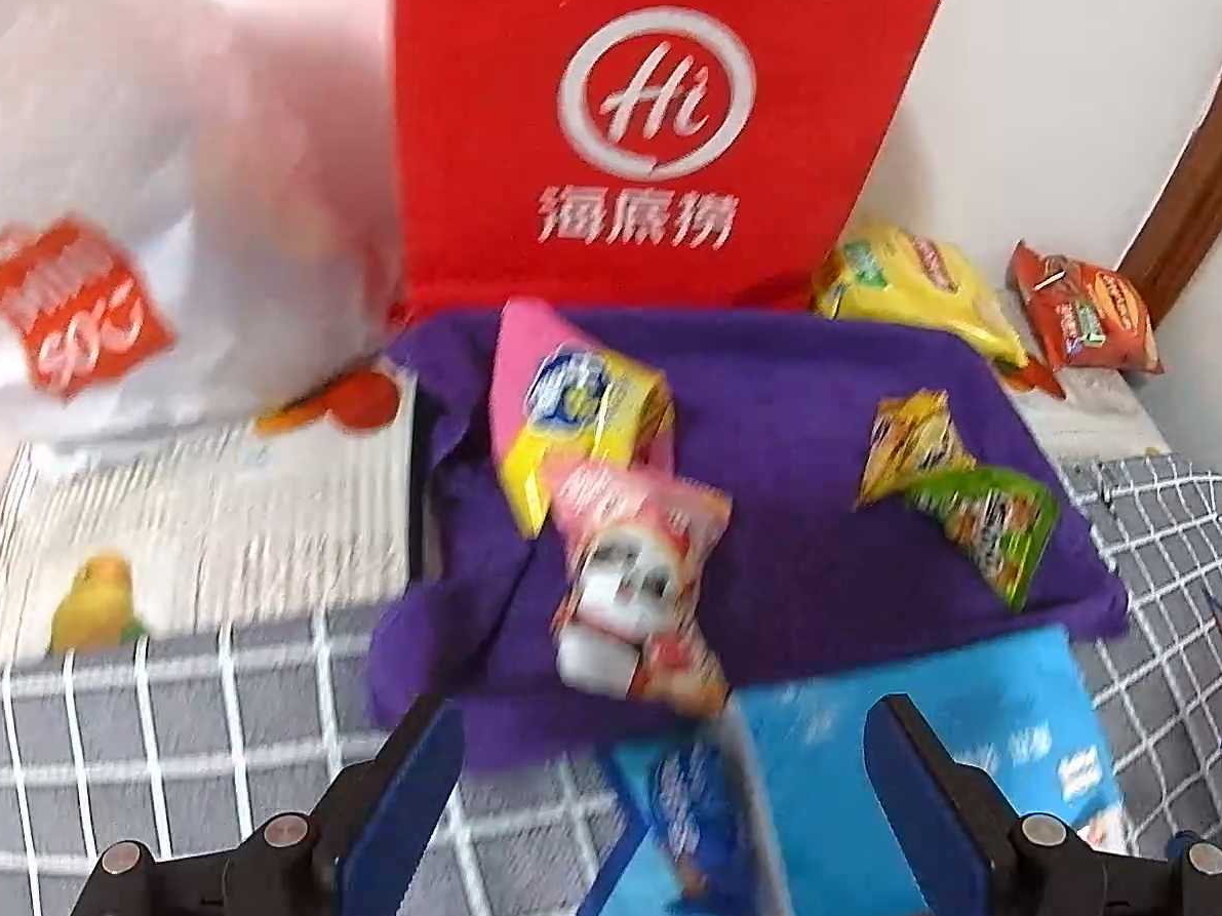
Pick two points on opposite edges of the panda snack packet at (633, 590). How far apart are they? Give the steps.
Physical size ≈ 7.9 cm
Opposite edges: (633, 699), (635, 467)
Size in the image = √((635 − 633)² + (699 − 467)²) = 232 px
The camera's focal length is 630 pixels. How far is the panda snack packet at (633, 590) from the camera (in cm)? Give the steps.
Distance = focal length × physical size / size in the image = 630 × 7.9 / 232 = 21.5 cm
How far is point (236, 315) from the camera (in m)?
0.217
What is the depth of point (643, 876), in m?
0.203
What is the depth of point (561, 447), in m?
0.228
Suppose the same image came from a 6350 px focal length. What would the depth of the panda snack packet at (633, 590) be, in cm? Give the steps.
Distance = focal length × physical size / size in the image = 6350 × 7.9 / 232 = 216.2 cm
